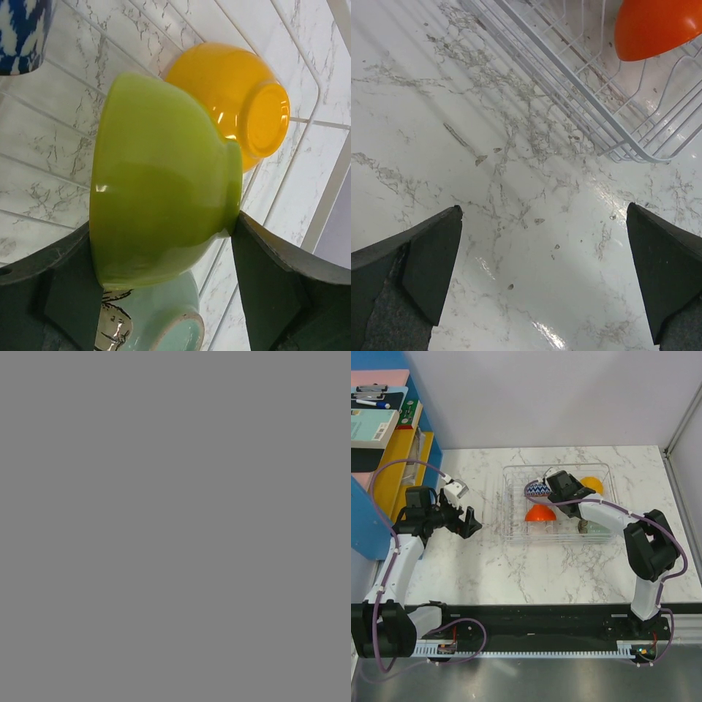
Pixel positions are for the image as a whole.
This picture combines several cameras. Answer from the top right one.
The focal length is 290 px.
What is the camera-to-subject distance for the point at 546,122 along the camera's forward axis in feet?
1.067

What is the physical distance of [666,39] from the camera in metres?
0.228

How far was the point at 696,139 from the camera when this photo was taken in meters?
0.331

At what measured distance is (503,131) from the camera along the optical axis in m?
0.322

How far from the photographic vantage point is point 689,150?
0.328m

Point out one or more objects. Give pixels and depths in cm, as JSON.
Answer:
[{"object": "counter", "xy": [491, 183], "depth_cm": 31.3}]

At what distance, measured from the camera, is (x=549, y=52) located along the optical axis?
8.48 inches

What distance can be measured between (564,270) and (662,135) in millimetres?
194

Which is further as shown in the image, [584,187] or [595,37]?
[595,37]

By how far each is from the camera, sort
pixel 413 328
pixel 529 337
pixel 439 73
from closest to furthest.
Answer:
1. pixel 413 328
2. pixel 529 337
3. pixel 439 73

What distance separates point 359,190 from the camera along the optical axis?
1.005 ft

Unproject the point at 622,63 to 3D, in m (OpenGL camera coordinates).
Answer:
(0.117, 0.137, -0.340)

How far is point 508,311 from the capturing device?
29.5 centimetres

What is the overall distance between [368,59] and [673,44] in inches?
12.31

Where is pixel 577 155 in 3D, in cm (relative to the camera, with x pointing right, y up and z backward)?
(5.8, 2.2, -32.1)

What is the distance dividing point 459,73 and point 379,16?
11.2 cm

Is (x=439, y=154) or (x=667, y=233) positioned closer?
(x=667, y=233)

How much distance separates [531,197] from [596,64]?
0.581 feet
